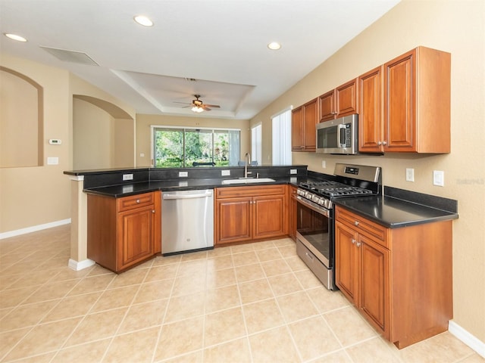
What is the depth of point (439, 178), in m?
1.57
